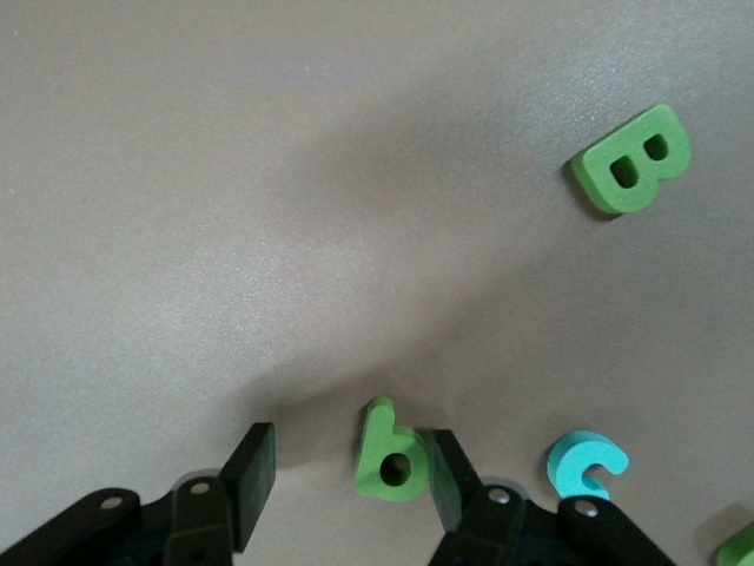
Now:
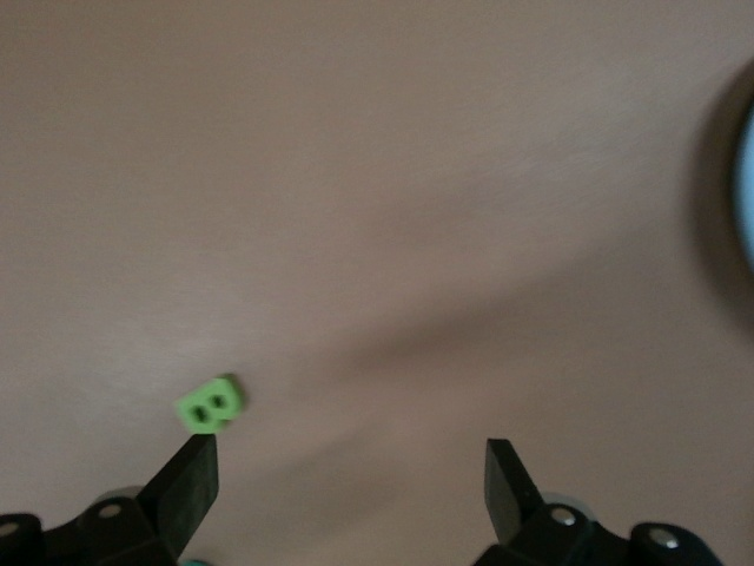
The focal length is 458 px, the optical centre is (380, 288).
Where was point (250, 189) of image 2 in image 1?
out of view
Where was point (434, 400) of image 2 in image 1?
out of view
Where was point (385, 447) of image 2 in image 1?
out of view
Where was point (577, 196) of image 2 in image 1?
out of view
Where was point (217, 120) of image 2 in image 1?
out of view
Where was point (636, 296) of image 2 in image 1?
out of view
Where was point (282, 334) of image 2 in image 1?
out of view
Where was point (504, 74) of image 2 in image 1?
out of view
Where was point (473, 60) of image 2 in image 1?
out of view
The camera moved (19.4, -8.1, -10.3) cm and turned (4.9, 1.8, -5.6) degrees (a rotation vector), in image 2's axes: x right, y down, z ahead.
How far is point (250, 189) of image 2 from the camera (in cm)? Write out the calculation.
Same point in image 1: out of view, so can't triangulate
Estimated depth ≈ 25.2 cm
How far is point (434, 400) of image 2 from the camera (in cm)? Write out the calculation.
Same point in image 1: out of view, so can't triangulate
Estimated depth ≈ 25.7 cm
